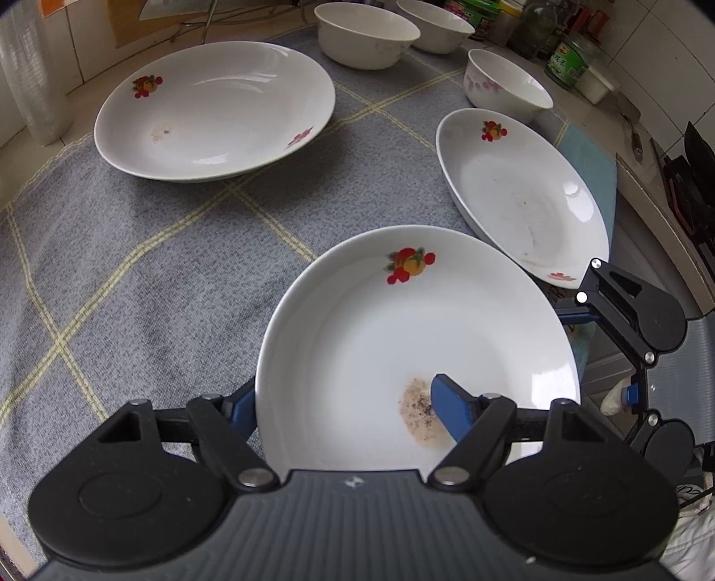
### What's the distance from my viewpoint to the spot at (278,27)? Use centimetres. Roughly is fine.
30

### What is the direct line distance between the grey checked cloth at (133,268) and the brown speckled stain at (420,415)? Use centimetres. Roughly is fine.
18

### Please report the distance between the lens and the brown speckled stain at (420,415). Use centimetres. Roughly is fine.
16

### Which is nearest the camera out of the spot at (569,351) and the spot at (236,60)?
spot at (569,351)

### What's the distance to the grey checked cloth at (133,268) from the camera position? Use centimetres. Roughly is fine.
16

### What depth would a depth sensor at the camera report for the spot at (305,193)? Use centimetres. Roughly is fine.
21

